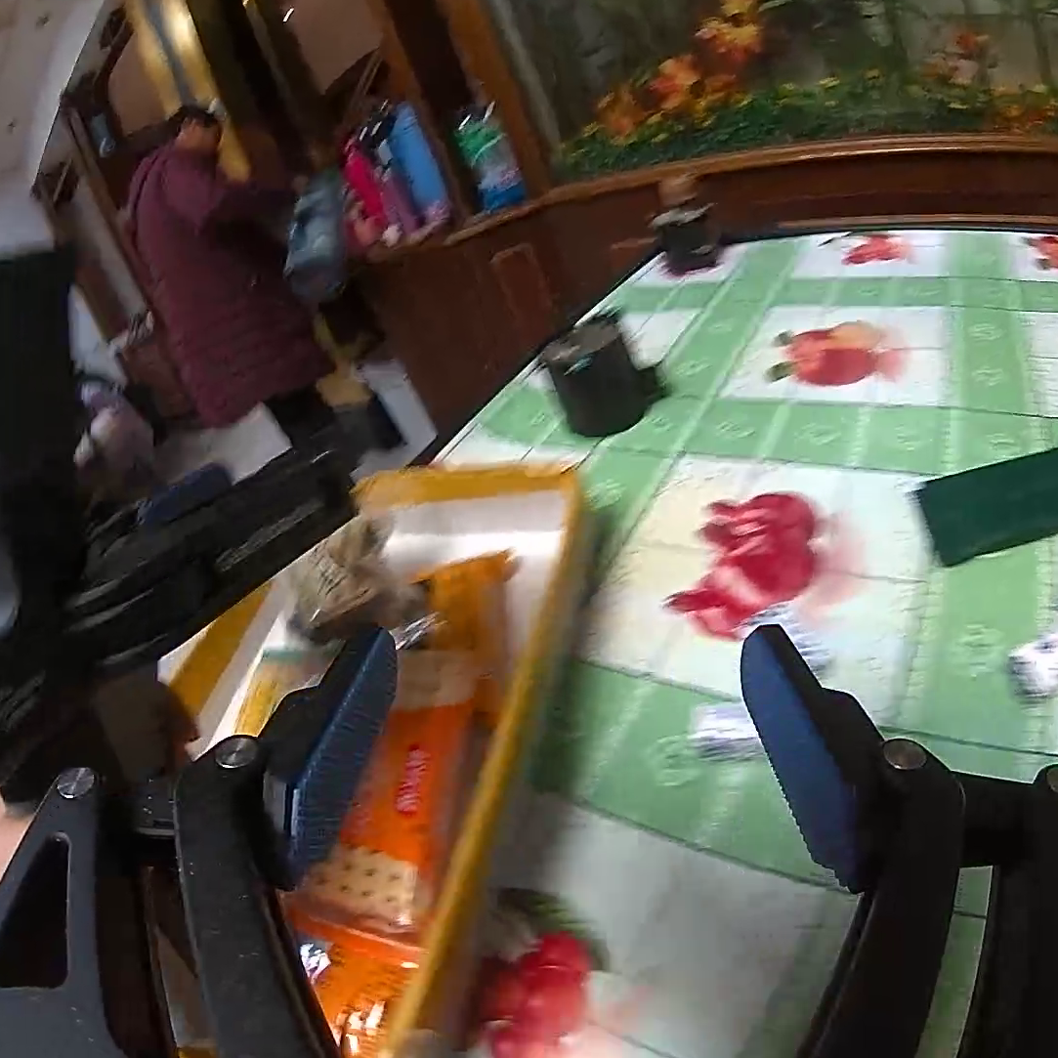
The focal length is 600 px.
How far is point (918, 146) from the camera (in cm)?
87.4
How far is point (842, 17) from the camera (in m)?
0.836
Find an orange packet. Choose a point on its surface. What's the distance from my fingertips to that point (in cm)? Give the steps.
Where the fingertips would meet: pixel (570, 638), depth ~ 12.9 cm
Orange packet: pixel (464, 589), depth ~ 27.0 cm
Forward = object depth - fingertip depth = 27.0 - 12.9 = 14.1 cm
Right of the fingertips ~ -4.8 cm
Down from the fingertips ~ 1.7 cm
Total distance = sqrt(forward**2 + right**2 + down**2) = sqrt(14.1**2 + (-4.8)**2 + 1.7**2) = 15.0 cm
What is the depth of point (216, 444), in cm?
311.4
